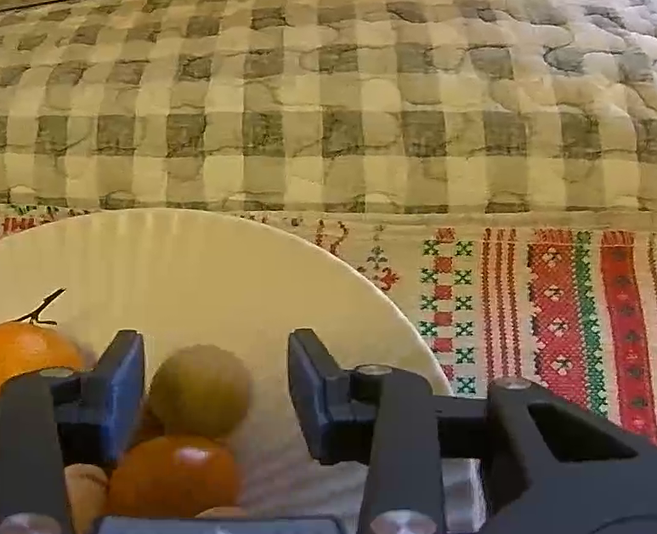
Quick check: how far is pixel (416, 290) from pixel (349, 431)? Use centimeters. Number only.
13.2
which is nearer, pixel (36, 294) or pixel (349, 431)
pixel (349, 431)
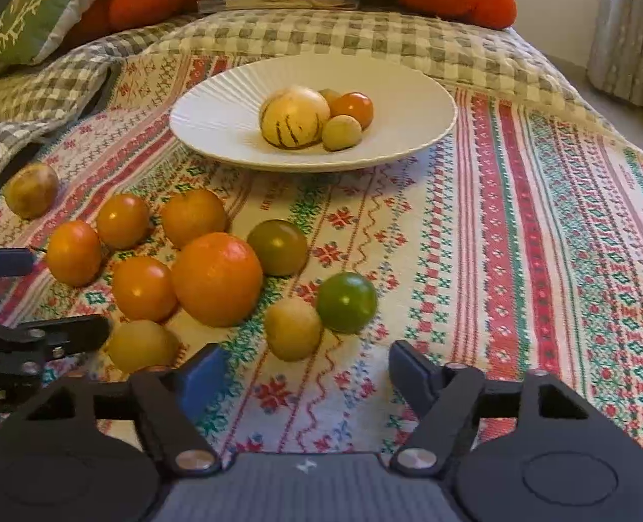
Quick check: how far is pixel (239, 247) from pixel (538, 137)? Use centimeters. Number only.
30.7
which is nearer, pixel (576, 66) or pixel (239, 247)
pixel (239, 247)
